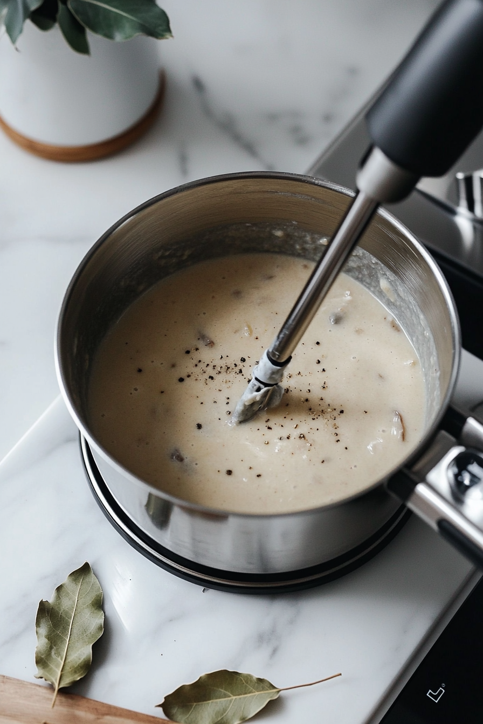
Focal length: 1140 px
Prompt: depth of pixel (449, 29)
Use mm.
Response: 436

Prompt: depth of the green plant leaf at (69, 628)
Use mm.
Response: 608

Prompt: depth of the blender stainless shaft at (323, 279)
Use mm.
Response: 520

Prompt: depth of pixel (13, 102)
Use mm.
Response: 739

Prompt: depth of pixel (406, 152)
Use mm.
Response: 450

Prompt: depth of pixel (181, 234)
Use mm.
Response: 689

